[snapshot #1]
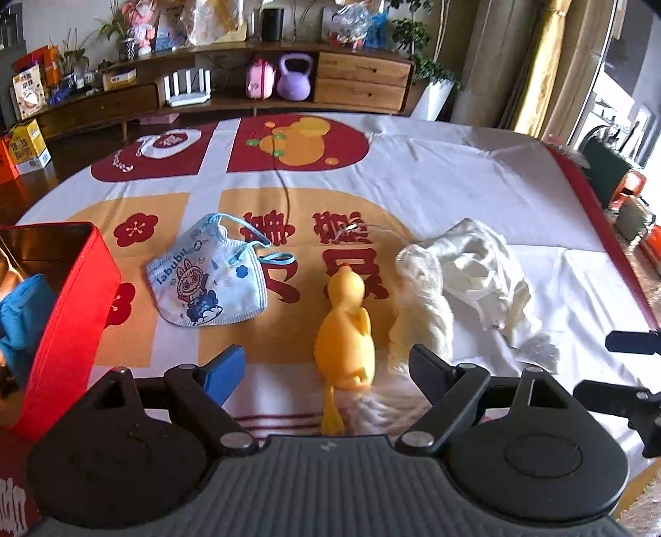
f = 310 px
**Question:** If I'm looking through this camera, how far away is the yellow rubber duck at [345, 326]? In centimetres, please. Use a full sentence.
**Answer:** The depth of the yellow rubber duck at [345, 326] is 20.0 centimetres.

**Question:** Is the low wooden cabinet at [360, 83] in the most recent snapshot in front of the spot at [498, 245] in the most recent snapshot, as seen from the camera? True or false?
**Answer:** False

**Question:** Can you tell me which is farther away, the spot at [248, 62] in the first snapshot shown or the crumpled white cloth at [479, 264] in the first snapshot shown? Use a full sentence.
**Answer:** Of the spot at [248, 62] in the first snapshot shown and the crumpled white cloth at [479, 264] in the first snapshot shown, the more distant from the viewpoint is the spot at [248, 62] in the first snapshot shown.

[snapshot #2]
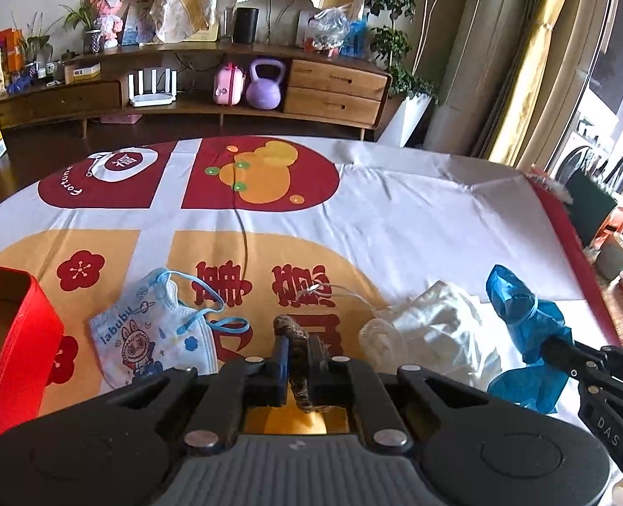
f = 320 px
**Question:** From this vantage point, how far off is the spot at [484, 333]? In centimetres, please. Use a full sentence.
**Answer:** The spot at [484, 333] lies at roughly 26.6 centimetres from the camera.

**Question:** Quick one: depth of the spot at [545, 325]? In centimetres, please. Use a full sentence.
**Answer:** The distance from the camera to the spot at [545, 325] is 17.0 centimetres.

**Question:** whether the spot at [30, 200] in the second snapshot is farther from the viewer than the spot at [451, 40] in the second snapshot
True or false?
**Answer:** False

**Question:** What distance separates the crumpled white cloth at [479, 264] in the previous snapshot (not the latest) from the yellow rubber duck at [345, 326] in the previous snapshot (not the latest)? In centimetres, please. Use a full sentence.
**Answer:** The distance separating the crumpled white cloth at [479, 264] in the previous snapshot (not the latest) and the yellow rubber duck at [345, 326] in the previous snapshot (not the latest) is roughly 14.4 centimetres.

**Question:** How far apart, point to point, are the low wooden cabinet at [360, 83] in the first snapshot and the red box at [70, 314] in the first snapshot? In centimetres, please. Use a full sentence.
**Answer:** The actual distance between the low wooden cabinet at [360, 83] in the first snapshot and the red box at [70, 314] in the first snapshot is close to 165.4 centimetres.

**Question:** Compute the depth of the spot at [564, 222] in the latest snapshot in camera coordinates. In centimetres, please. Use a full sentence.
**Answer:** Measured from the camera, the spot at [564, 222] in the latest snapshot is 46.5 centimetres away.

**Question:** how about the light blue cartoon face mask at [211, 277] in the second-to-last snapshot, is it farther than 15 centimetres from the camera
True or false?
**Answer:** True

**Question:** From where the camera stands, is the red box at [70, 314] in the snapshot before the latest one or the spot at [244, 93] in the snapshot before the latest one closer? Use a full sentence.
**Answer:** Comparing how far the red box at [70, 314] in the snapshot before the latest one and the spot at [244, 93] in the snapshot before the latest one are from the camera, the nearer is the red box at [70, 314] in the snapshot before the latest one.

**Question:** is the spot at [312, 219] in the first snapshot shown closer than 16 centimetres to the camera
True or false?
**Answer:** False

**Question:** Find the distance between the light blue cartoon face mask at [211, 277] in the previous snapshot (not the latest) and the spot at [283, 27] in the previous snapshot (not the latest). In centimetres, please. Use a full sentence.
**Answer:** The segment joining the light blue cartoon face mask at [211, 277] in the previous snapshot (not the latest) and the spot at [283, 27] in the previous snapshot (not the latest) has a length of 182.6 centimetres.

